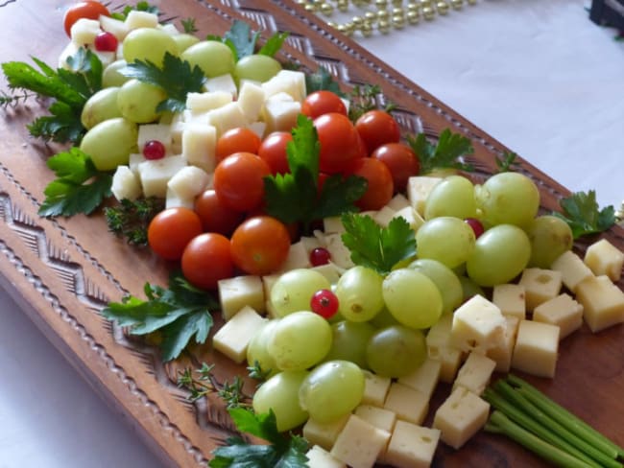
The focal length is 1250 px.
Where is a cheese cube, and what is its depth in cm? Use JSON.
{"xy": [461, 417], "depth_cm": 45.3}
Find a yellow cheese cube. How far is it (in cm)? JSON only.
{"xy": [536, 348], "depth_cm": 47.0}
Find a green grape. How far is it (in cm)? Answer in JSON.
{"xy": [331, 390], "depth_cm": 44.7}
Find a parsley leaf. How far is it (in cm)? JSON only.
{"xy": [167, 314], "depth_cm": 49.6}
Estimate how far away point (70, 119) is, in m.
0.584
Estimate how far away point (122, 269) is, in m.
0.524
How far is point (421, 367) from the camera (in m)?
0.471
